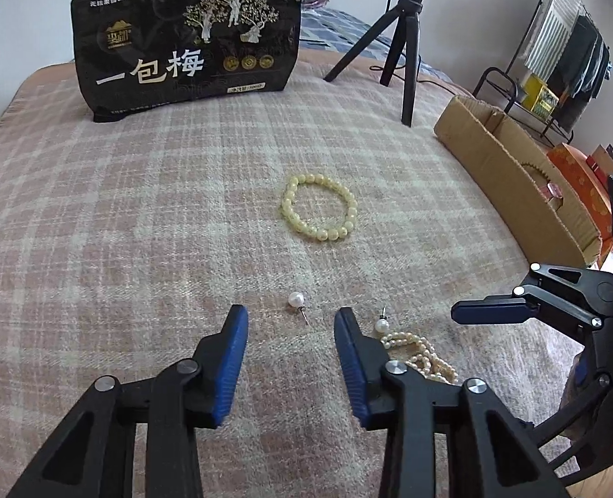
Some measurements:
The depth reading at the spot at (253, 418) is 12 centimetres.
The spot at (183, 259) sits 16 centimetres from the camera.
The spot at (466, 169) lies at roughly 30 centimetres from the camera.
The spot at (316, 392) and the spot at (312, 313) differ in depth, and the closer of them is the spot at (316, 392).
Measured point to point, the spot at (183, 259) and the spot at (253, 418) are 10 centimetres apart.
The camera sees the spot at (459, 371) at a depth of 16 centimetres.
